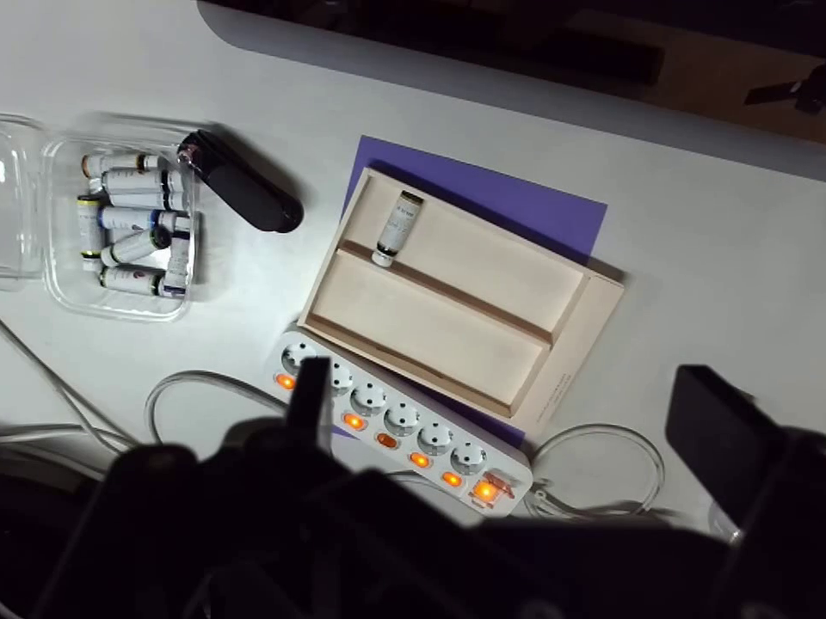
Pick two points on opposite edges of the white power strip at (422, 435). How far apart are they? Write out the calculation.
Actual size: about 31.0 cm
Opposite edges: (273, 350), (524, 494)
Apparent size = sqrt((524 - 273)^2 + (494 - 350)^2) = 289 px
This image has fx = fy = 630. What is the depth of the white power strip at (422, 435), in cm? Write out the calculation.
Depth = focal length * actual size / apparent size = 630 * 31.0 / 289 = 67.6 cm
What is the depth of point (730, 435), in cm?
13.3
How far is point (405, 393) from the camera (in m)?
0.666
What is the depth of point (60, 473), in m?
0.758
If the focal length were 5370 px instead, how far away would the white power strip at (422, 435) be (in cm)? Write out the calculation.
Depth = focal length * actual size / apparent size = 5370 * 31.0 / 289 = 576.0 cm
